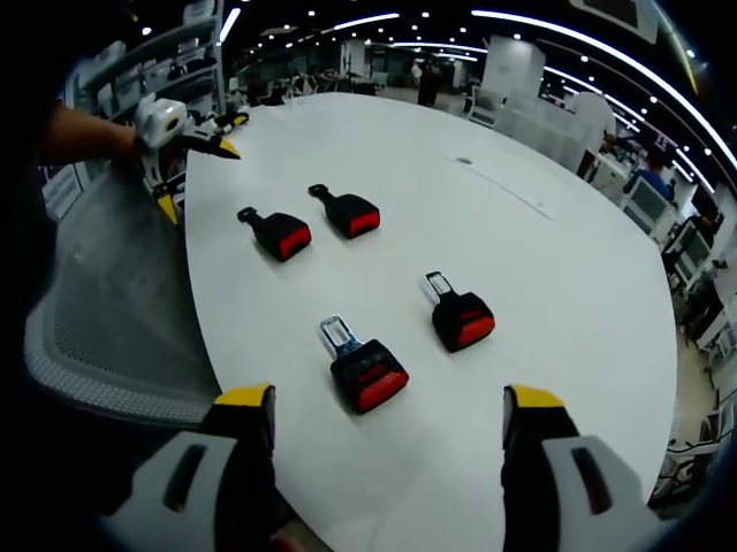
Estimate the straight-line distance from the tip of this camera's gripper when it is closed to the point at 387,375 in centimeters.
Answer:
4.9

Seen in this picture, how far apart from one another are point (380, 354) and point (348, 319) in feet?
0.196

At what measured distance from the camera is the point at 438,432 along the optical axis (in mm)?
166

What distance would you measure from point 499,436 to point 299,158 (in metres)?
0.596

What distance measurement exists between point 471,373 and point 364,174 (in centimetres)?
38.2

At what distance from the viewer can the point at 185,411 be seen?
5.10 inches

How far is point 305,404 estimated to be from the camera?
17.6 cm

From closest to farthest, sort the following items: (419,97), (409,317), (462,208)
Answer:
(409,317) < (462,208) < (419,97)

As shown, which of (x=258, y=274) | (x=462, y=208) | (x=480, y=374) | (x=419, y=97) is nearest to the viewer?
(x=480, y=374)

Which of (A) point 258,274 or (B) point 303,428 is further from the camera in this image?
(A) point 258,274

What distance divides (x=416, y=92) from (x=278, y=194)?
529.4cm

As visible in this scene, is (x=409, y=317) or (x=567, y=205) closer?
(x=409, y=317)

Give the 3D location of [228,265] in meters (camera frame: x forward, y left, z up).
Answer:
(0.268, 0.187, 0.021)

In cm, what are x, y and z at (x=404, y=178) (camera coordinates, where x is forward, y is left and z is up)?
(42.3, -5.3, 19.2)

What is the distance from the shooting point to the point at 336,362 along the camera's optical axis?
0.594 feet

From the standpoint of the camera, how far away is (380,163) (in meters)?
0.463

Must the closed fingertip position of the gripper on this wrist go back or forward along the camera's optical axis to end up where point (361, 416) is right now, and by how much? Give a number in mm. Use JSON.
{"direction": "forward", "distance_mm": 48}

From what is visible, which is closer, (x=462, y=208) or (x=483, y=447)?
(x=483, y=447)

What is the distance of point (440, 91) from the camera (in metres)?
3.785

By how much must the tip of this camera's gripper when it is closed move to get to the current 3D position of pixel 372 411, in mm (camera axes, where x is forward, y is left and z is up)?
(52, 7, -43)

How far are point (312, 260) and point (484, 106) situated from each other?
3.129 meters

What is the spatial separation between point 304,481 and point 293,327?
0.467ft

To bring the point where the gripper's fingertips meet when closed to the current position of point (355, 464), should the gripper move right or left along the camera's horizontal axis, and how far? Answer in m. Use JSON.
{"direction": "left", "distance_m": 0.020}

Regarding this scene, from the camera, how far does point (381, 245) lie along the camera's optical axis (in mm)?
300

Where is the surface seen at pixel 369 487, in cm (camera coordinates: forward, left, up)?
(13.6, 0.6, -15.6)

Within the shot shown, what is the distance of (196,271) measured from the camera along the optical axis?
0.257 m

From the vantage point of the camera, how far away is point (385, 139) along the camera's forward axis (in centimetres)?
58.0
